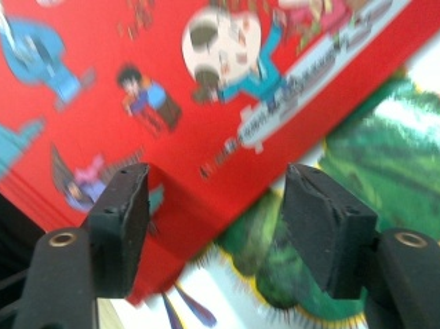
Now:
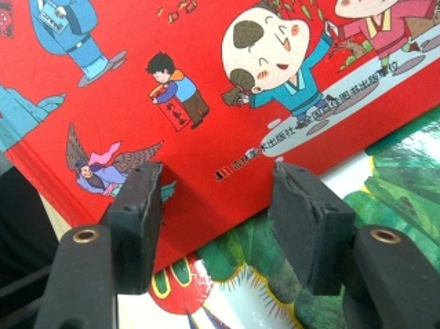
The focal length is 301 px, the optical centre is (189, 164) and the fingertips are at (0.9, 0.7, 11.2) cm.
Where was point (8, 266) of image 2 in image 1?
[9, 267]
